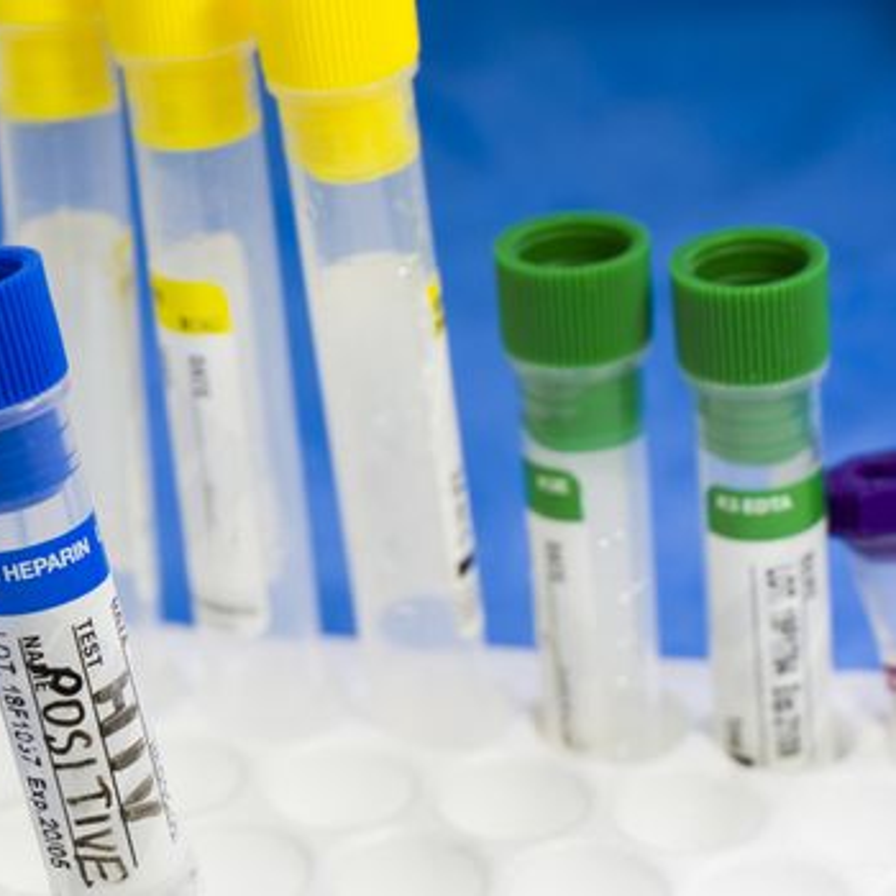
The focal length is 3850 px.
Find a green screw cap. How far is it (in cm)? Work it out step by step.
Pixel: (751, 305)
Endpoints: (702, 380), (800, 231)
Size in the image = sqrt((800 - 702)**2 + (380 - 231)**2) = 178 px
True size ~ 1.7 cm
Distance from the camera = focal length * true size / size in the image = 3850 * 1.7 / 178 = 36.8 cm
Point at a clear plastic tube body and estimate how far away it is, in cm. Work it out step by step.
Pixel: (229, 382)
Endpoints: (239, 49), (254, 633)
Size in the image = sqrt((254 - 239)**2 + (633 - 49)**2) = 584 px
True size ~ 6.1 cm
Distance from the camera = focal length * true size / size in the image = 3850 * 6.1 / 584 = 40.2 cm
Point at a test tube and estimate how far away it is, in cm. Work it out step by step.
Pixel: (587, 469)
Endpoints: (567, 213), (608, 756)
Size in the image = sqrt((608 - 567)**2 + (756 - 213)**2) = 545 px
True size ~ 5.6 cm
Distance from the camera = focal length * true size / size in the image = 3850 * 5.6 / 545 = 39.6 cm
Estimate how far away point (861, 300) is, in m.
0.507
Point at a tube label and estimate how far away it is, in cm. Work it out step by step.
Pixel: (213, 454)
Endpoints: (185, 280), (241, 631)
Size in the image = sqrt((241 - 185)**2 + (631 - 280)**2) = 355 px
True size ~ 3.7 cm
Distance from the camera = focal length * true size / size in the image = 3850 * 3.7 / 355 = 40.1 cm
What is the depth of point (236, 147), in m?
0.392
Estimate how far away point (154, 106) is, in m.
0.388
